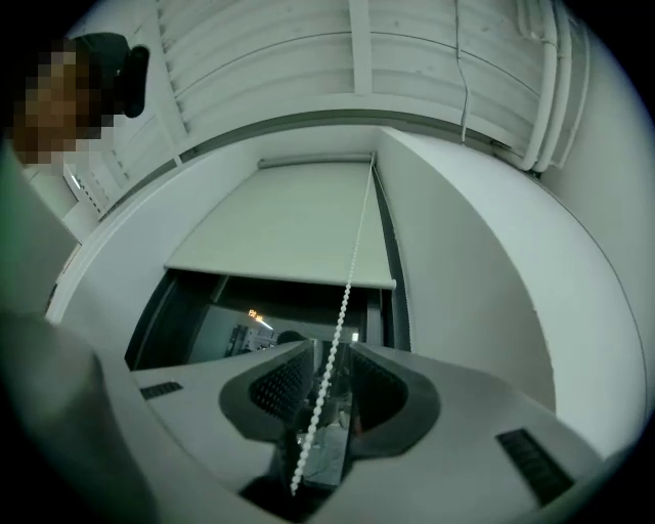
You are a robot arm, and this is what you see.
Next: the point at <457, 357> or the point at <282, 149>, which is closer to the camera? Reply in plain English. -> The point at <457, 357> is nearer the lens.
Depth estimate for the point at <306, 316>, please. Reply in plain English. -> It's 35.1 centimetres away.
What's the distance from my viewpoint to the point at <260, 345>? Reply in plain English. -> Estimated at 31.1 centimetres.
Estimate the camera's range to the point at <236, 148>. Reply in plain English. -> 70.1 centimetres, roughly.
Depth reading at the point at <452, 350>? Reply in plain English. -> Approximately 13.7 centimetres.
